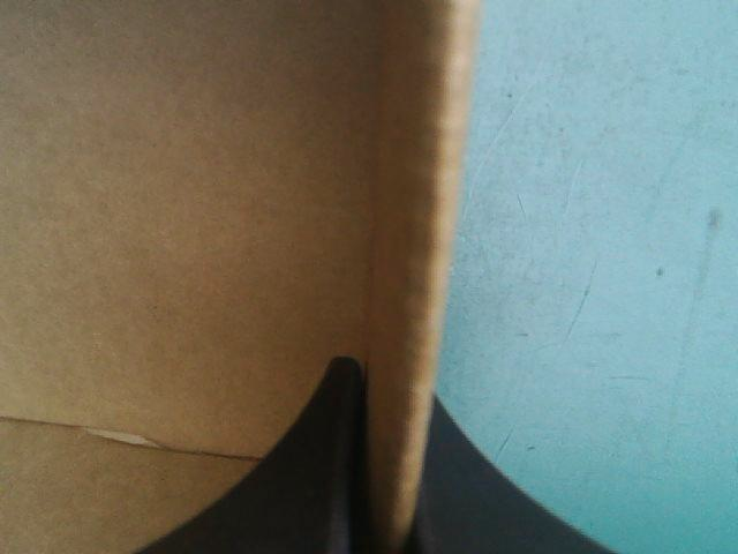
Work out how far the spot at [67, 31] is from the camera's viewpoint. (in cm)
16.8 cm.
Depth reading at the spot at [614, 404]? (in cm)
28.3 cm.
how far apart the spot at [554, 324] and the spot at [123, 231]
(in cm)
20.3 cm.
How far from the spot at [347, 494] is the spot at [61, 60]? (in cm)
15.6 cm.
